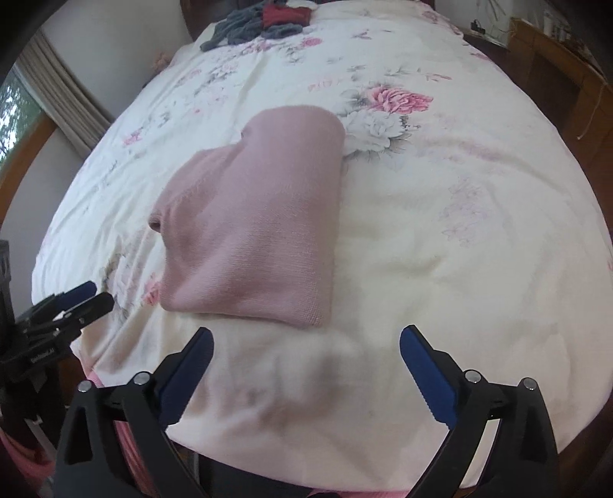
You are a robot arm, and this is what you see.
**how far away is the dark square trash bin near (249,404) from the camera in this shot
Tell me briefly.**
There isn't a dark square trash bin in this view.

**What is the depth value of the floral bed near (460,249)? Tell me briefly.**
Somewhere near 23 centimeters.

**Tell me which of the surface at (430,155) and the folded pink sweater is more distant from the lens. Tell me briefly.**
The surface at (430,155) is further away.

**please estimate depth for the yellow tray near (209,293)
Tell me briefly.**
I can't tell, because I don't see any yellow tray.

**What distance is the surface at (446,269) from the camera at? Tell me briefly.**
The surface at (446,269) sits about 23 centimeters away.

